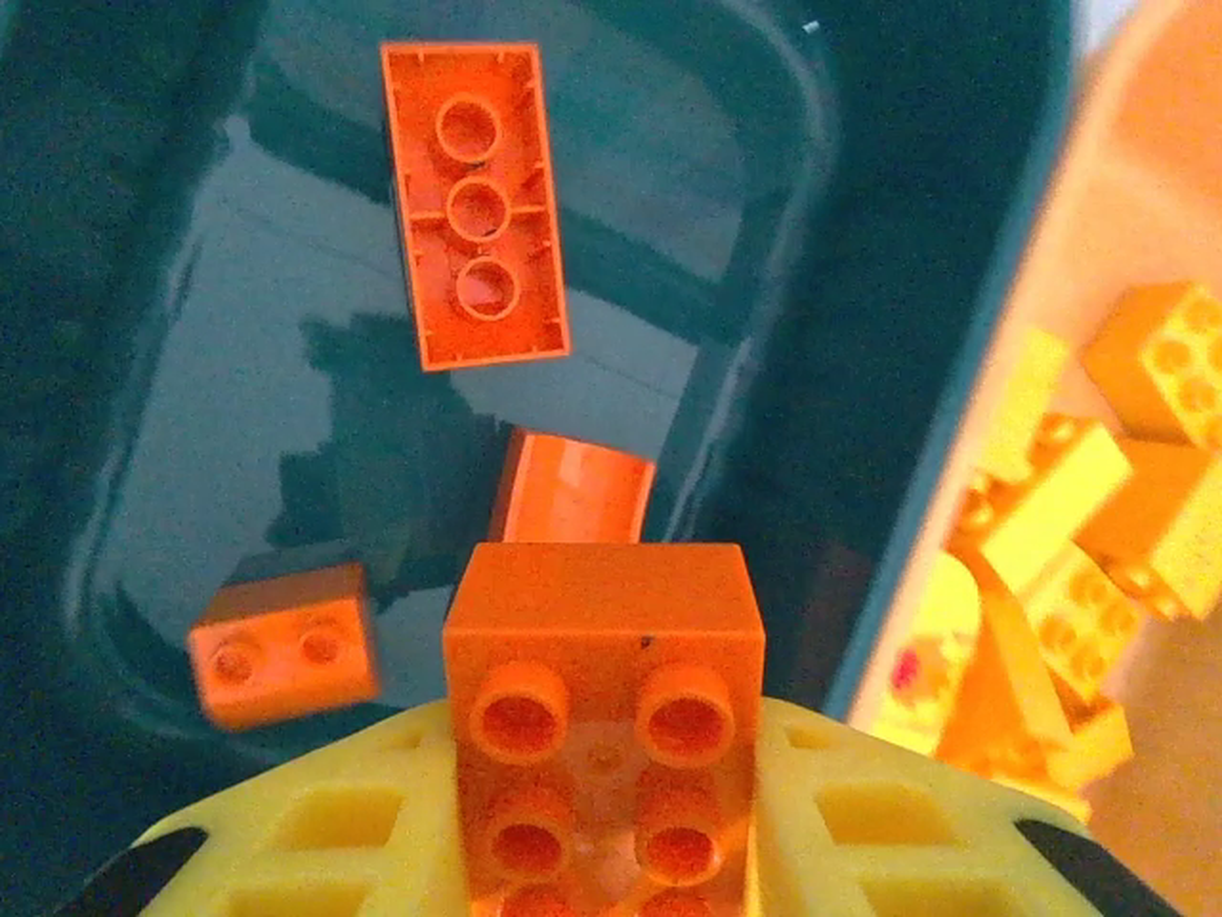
Operator: Estimate how far from the lens the orange brick at (604, 663) is. In mm, please. Tell me briefly.
Robot: Depth: 76 millimetres.
Operator: Looking at the picture, what's the actual width of the orange-red lego at (464, 104), in mm? Answer in a sentence.
Robot: I'd estimate 31 millimetres.
Operator: Estimate the actual length of the orange-red lego at (464, 104). In mm, please. Answer in a sentence.
Robot: I make the orange-red lego at (464, 104) about 63 millimetres.
